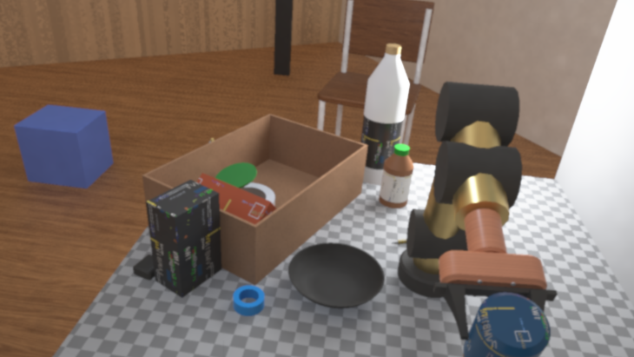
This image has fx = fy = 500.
The distance of the bottle at (384,113) from the box at (185,236) is about 0.521 meters.
For the bottle at (384,113) versus the box at (185,236), closer to the camera is the box.
Between pixel (260,128) and pixel (463,255), the lens is nearest to pixel (463,255).
From the viewpoint of this photo, pixel (168,252) is 0.762 meters away.
